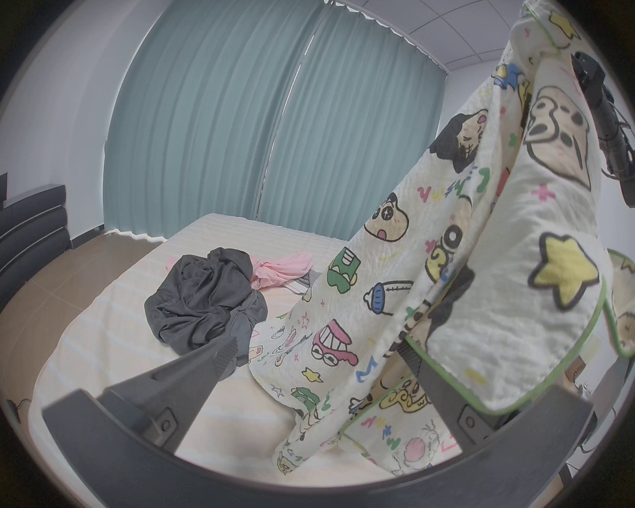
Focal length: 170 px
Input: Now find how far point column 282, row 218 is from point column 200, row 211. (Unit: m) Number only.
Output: 0.76
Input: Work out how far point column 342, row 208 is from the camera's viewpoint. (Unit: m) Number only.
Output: 1.64
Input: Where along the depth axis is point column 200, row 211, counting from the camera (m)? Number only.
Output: 1.33
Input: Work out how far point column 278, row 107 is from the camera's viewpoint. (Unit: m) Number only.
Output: 1.11
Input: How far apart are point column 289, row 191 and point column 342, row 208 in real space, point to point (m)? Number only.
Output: 0.54
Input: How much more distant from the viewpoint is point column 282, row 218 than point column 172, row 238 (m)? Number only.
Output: 0.91
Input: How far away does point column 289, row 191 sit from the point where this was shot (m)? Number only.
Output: 1.45
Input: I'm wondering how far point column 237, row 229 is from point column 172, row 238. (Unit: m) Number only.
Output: 0.38
